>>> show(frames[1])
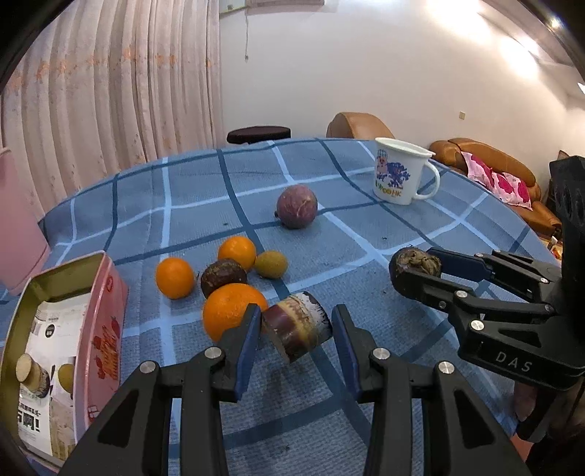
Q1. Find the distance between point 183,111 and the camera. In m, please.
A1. about 1.48 meters

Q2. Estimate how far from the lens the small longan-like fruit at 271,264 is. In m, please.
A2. about 0.20 meters

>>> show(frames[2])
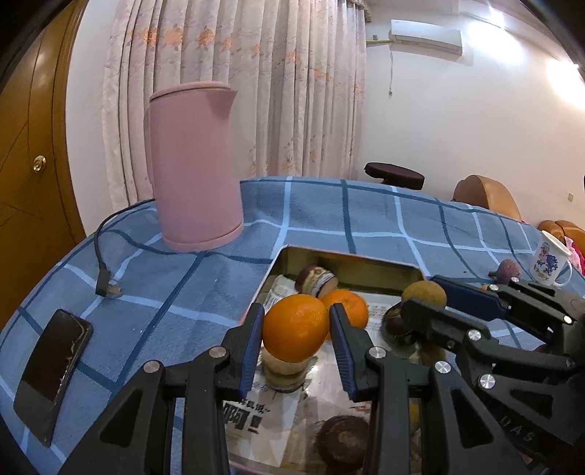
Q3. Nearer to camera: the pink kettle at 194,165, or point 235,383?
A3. point 235,383

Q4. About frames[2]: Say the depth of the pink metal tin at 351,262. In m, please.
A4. about 0.22 meters

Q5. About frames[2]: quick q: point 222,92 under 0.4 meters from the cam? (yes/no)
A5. yes

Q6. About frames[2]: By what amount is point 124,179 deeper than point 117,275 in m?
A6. about 0.39 meters

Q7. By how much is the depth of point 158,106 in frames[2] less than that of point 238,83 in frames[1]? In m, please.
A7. 1.71 meters

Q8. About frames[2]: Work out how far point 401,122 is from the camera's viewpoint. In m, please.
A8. about 2.01 meters

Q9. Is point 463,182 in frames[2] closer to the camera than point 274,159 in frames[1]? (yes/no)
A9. no

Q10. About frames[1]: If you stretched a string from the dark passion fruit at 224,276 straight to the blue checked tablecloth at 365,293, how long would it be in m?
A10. about 0.12 meters

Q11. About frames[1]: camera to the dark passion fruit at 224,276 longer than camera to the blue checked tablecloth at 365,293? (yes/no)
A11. no

